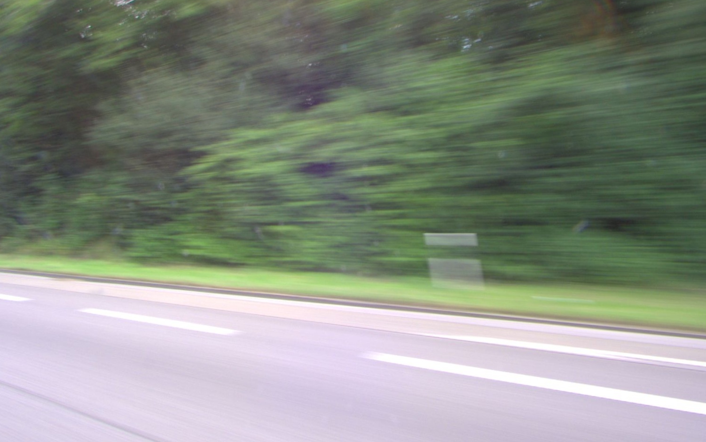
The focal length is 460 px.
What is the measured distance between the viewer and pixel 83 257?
17755 millimetres

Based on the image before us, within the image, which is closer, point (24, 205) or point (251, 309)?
point (251, 309)

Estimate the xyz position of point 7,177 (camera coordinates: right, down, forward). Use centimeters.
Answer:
(-1701, -208, 2184)

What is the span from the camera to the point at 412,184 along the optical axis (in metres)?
11.3

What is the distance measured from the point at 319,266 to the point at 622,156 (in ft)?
23.8

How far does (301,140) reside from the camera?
13660mm

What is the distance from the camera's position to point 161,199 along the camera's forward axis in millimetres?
15854

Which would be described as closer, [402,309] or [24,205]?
[402,309]

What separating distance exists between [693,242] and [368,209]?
6701mm

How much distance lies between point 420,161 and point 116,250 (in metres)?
12.7

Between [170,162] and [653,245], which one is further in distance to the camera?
[170,162]

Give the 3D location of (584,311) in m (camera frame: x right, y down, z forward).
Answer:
(3.61, 1.35, 7.42)

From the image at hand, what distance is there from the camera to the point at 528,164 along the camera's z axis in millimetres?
10079

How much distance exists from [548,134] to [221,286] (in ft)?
26.3

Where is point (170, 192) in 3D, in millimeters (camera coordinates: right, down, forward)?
(-6431, -952, 15950)

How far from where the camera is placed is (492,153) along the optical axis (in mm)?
10267

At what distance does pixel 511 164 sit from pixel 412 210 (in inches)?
101

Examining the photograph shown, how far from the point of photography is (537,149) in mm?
10072

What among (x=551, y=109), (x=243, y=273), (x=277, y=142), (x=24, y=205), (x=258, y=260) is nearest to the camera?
(x=551, y=109)

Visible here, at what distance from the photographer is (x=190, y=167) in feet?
52.5

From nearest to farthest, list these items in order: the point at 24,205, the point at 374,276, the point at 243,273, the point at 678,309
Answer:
the point at 678,309, the point at 374,276, the point at 243,273, the point at 24,205

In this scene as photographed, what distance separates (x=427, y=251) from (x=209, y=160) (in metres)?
7.12

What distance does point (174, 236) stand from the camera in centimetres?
1542
